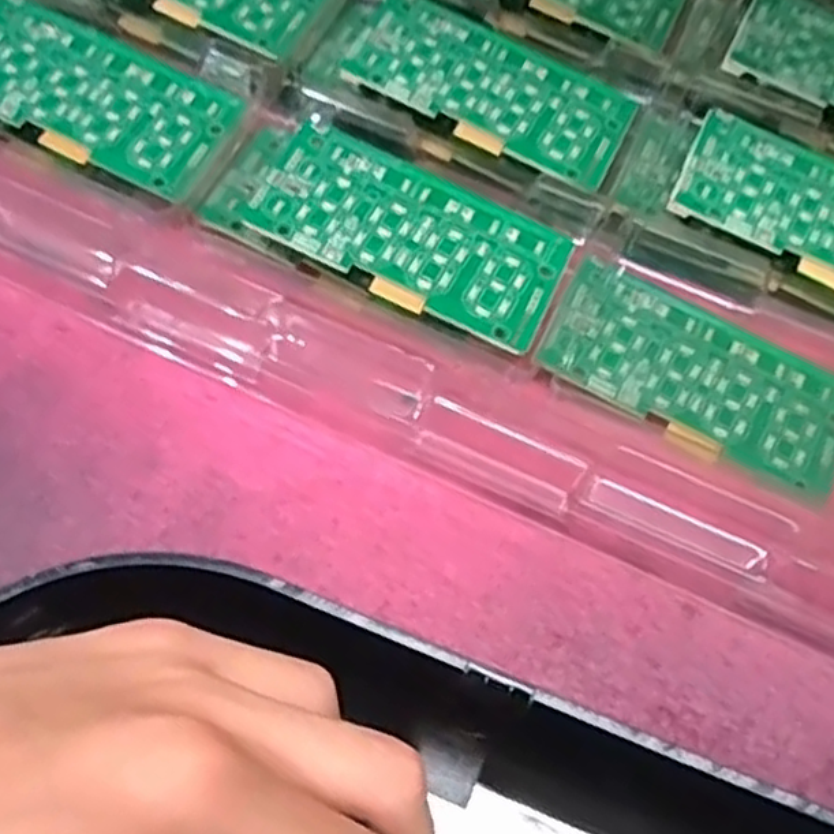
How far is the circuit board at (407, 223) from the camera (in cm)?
28.0
